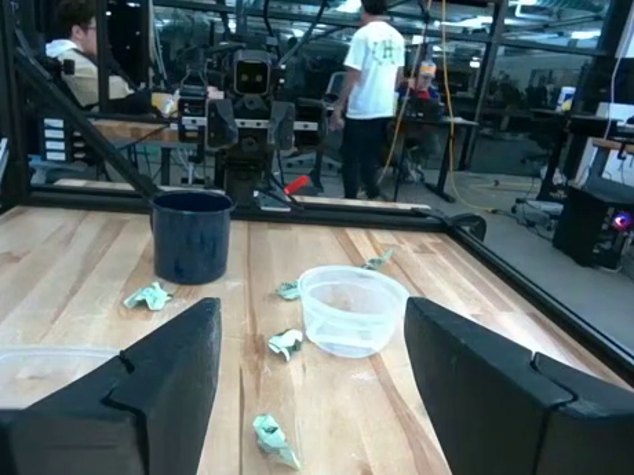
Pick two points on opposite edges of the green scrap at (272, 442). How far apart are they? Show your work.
Physical span ≈ 3.6 cm
Opposite edges: (258, 416), (284, 463)
Span in the image = √((284 - 258)² + (463 - 416)²) = 54 px
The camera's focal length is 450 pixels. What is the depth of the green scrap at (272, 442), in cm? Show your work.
Distance from the camera = focal length · physical span / span in the image = 450 · 3.6 / 54 = 30.0 cm
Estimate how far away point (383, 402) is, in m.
0.36
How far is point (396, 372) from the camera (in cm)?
40.1
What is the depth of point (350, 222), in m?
0.77
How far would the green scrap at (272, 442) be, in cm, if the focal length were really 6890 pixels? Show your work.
Distance from the camera = focal length · physical span / span in the image = 6890 · 3.6 / 54 = 459.3 cm
